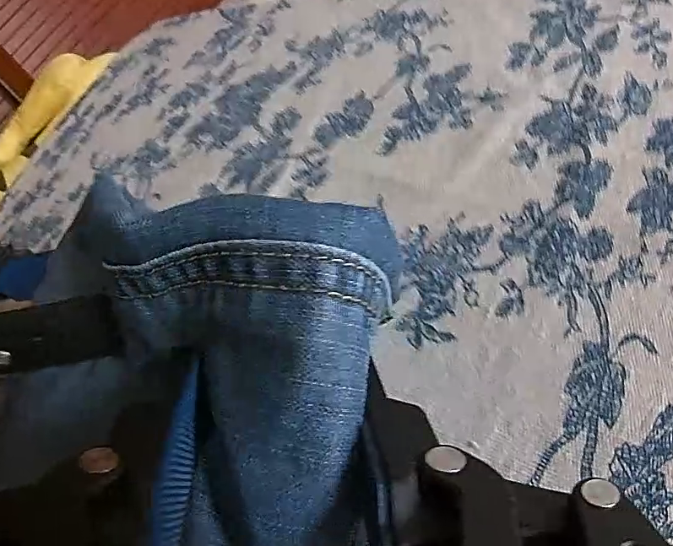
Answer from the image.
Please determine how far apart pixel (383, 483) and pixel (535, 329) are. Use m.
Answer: 0.111
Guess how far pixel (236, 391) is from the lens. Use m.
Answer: 0.100
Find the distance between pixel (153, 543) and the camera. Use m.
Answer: 0.069
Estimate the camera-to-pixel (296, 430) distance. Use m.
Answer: 0.096
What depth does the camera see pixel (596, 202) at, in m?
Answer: 0.186
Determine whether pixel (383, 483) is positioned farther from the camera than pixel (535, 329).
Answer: no
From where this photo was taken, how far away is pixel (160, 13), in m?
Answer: 0.949
